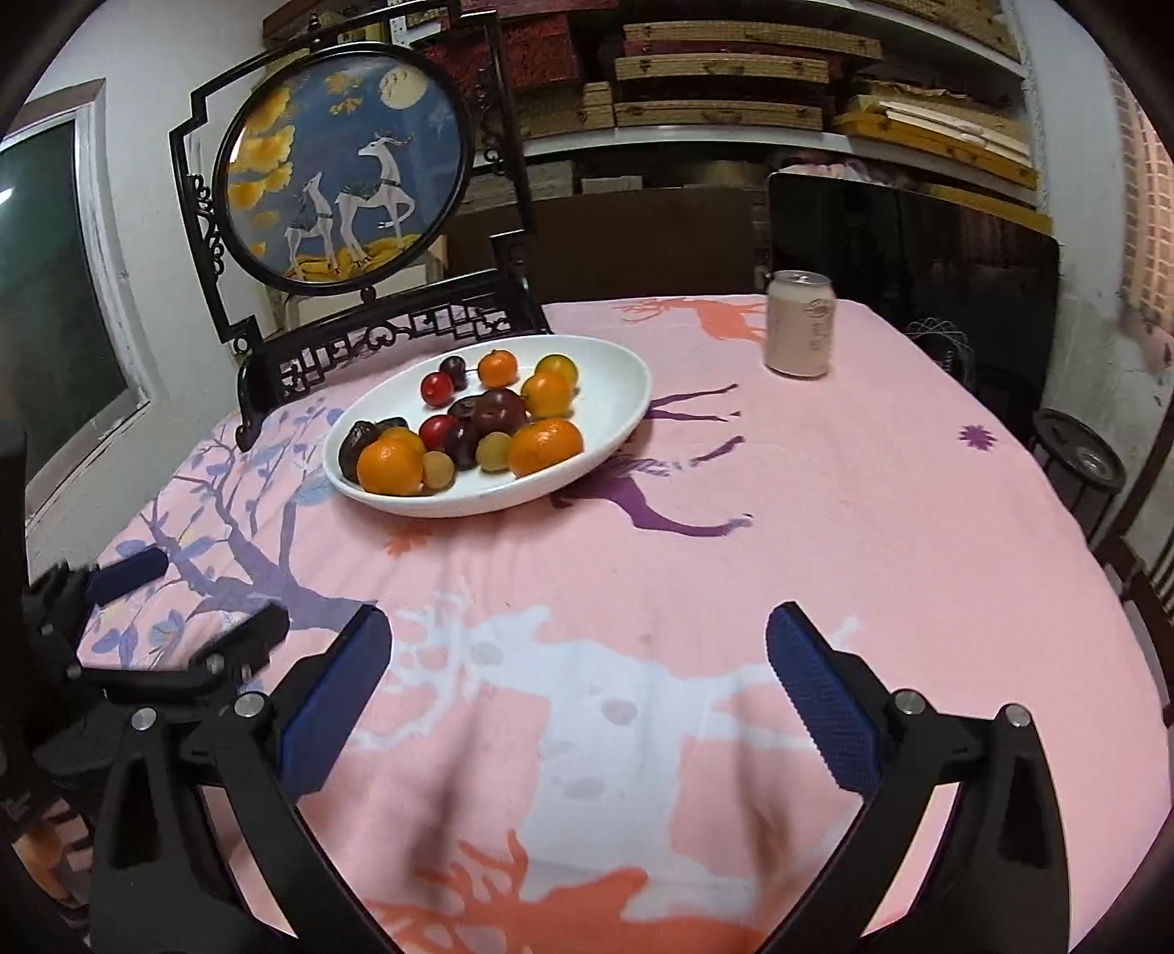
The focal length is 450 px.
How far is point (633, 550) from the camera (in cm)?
23.5
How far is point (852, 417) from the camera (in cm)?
30.6
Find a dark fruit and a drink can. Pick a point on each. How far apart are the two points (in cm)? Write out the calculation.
Dark fruit: at (462, 439), depth: about 28.8 cm
Drink can: at (800, 299), depth: about 32.5 cm
Difference in the image plane: about 29.0 cm
Depth difference = 32.5 - 28.8 = 3.7 cm
Total distance = sqrt(difference in the image plane^2 + depth difference^2) = sqrt(29.0^2 + 3.7^2) = 29.2 cm
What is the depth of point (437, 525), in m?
0.266
